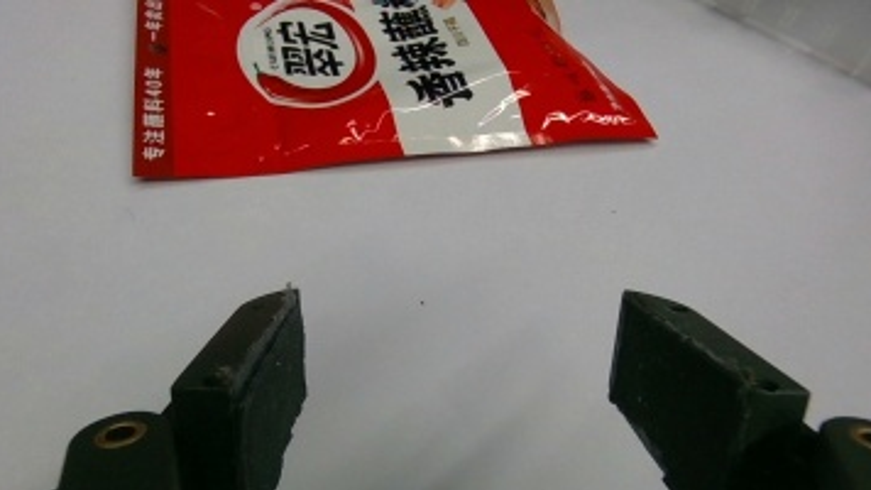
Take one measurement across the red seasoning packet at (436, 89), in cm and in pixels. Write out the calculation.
True size ≈ 21.9 cm
Edge pixels: (135, 89), (620, 89)
Size in the image = 620 − 135 = 485 px
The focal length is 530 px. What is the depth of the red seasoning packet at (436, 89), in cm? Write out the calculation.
Depth = focal length × true size ÷ size in the image = 530 × 21.9 ÷ 485 = 23.9 cm
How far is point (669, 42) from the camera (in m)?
0.318
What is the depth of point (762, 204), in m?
0.236
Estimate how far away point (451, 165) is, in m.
0.222
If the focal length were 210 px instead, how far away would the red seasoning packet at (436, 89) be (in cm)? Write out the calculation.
Depth = focal length × true size ÷ size in the image = 210 × 21.9 ÷ 485 = 9.5 cm
